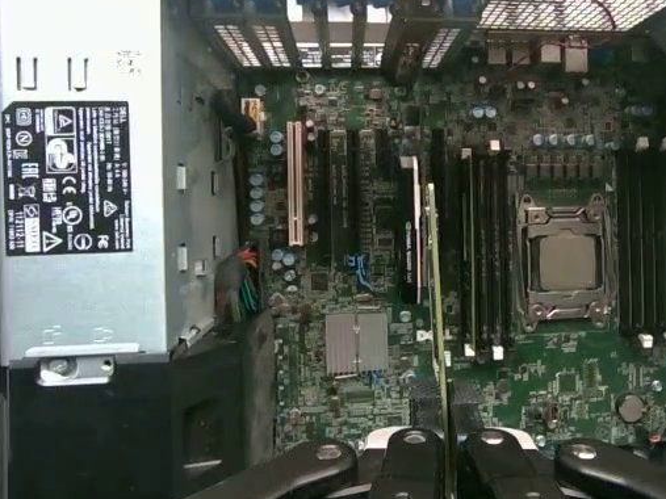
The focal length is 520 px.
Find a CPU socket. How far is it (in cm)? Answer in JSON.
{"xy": [562, 242], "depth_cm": 38.8}
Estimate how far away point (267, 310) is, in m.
0.338
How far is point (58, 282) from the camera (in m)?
0.217
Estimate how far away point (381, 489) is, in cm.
9.2
